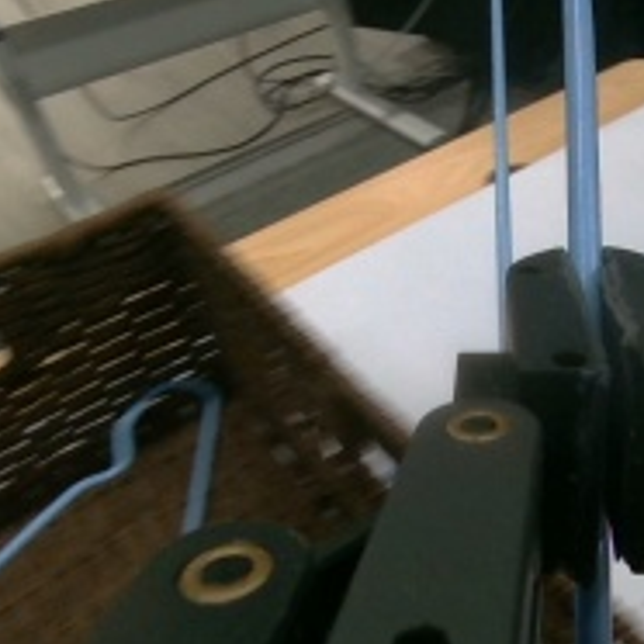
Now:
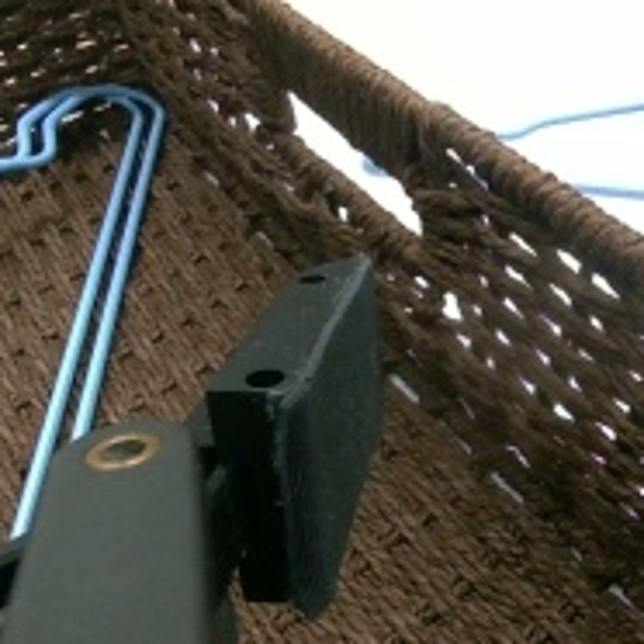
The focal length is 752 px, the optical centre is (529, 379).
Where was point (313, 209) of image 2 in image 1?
hidden
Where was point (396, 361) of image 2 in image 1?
hidden
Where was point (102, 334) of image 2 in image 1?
hidden
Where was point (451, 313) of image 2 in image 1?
hidden
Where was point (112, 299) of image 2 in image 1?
hidden
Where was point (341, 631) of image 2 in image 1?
out of view
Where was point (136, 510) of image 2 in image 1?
on the gripper
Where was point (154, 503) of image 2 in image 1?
on the gripper
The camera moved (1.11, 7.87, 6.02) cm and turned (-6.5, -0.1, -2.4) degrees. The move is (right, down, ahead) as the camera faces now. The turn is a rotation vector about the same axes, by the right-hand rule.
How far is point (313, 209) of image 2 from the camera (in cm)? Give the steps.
In image 1: hidden, so can't triangulate
Depth by eye ≈ 25.0 cm
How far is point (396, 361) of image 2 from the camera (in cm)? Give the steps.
In image 1: hidden, so can't triangulate
Depth by eye ≈ 26.9 cm
